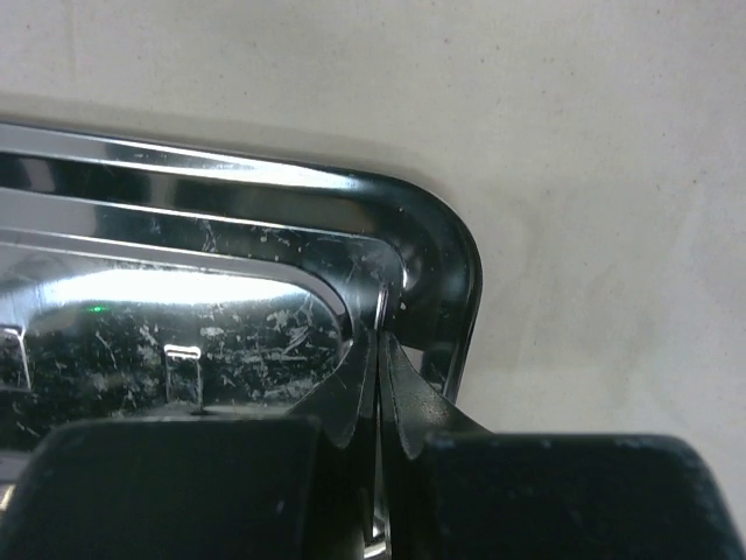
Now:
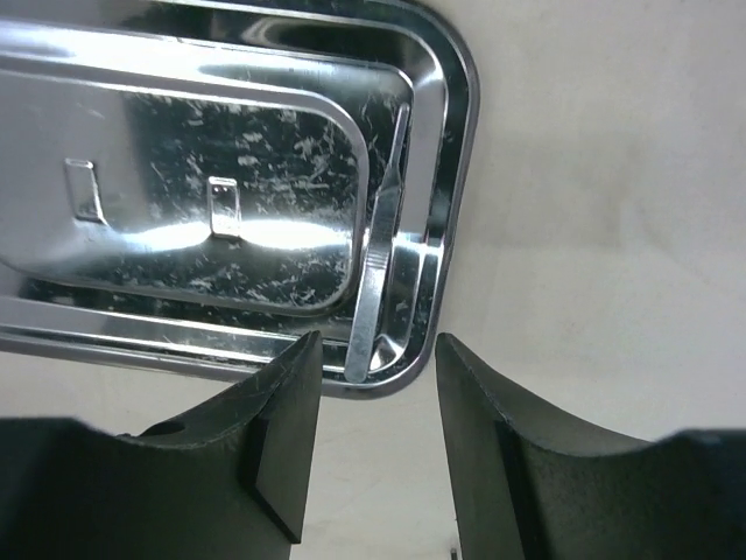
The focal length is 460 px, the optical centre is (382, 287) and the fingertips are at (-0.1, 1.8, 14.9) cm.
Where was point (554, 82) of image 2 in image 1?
[561, 257]
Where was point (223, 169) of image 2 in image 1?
[182, 340]
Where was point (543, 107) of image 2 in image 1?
[549, 282]
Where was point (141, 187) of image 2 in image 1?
[83, 356]
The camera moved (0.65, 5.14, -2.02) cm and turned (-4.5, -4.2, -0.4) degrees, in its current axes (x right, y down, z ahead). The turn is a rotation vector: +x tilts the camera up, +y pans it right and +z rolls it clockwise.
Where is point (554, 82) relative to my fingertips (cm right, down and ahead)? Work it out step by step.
In image 1: (561, 257)
Lens distortion: small
Corrected for the turn = (561, 257) rotated by (4.5, 4.2, 0.4) degrees = (603, 220)
Parallax in y = 220 - 82 = 138 px
Pixels from centre = 220 - 287 = -67 px
Depth = (focal length × move down - pixels from centre × move ahead) / parallax = (460 × 5.14 - (-67) × (-2.02)) / 138 = (2364.4 - 135.34) / 138 = 2229.06 / 138 = 16.2 cm
Right of the camera = (x - centre x) × depth / focal length = (554 - 382) × 16.2 / 460 = 6.1 cm
Down from the camera = (y - centre y) × depth / focal length = (82 - 287) × 16.2 / 460 = -7.2 cm
From the fingertips = (right, down, depth) - fingertips = (6.1, -7.2, 16.2) - (-0.1, 1.8, 14.9) = (6.2, -9.0, 1.3) cm
Between the fingers? no
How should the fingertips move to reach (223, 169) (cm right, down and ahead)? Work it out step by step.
In image 1: (182, 340)
Lens distortion: small
Corrected for the turn = (182, 340) rotated by (4.5, 4.2, 0.4) degrees = (222, 301)
Parallax in y = 301 - 169 = 132 px
Pixels from centre = 301 - 287 = 14 px
Depth = (focal length × move down - pixels from centre × move ahead) / parallax = (460 × 5.14 - 14 × (-2.02)) / 132 = (2364.4 - (-28.28)) / 132 = 2392.68 / 132 = 18.1 cm
Right of the camera = (x - centre x) × depth / focal length = (223 - 382) × 18.1 / 460 = -6.3 cm
Down from the camera = (y - centre y) × depth / focal length = (169 - 287) × 18.1 / 460 = -4.6 cm
From the fingertips = (right, down, depth) - fingertips = (-6.3, -4.6, 18.1) - (-0.1, 1.8, 14.9) = (-6.2, -6.4, 3.2) cm
Between the fingers? no
